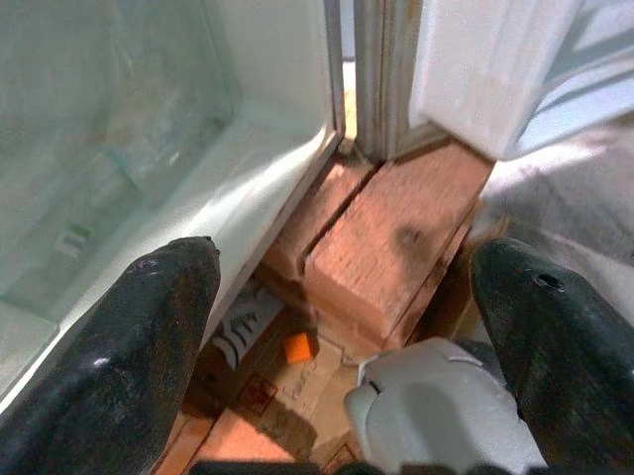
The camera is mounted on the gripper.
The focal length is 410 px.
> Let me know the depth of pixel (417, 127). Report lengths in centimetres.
The distance from the camera to pixel (417, 127) is 32.8 cm.
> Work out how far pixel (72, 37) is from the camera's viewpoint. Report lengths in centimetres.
The range from the camera to pixel (72, 37) is 22.5 cm.
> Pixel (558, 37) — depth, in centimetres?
The depth of pixel (558, 37) is 19.1 cm.
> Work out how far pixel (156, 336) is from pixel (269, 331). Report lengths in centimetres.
The Euclidean distance from pixel (156, 336) to pixel (269, 331) measures 46.2 cm.
